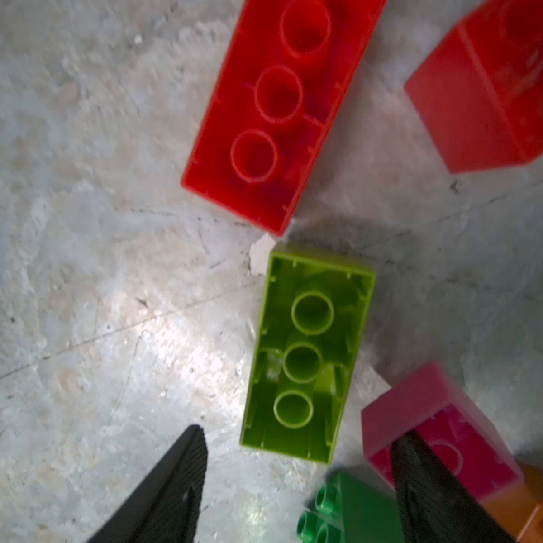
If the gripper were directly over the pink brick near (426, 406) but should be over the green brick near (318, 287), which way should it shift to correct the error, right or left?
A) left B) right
A) left
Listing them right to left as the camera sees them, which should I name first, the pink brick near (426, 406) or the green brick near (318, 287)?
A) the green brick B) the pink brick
B) the pink brick
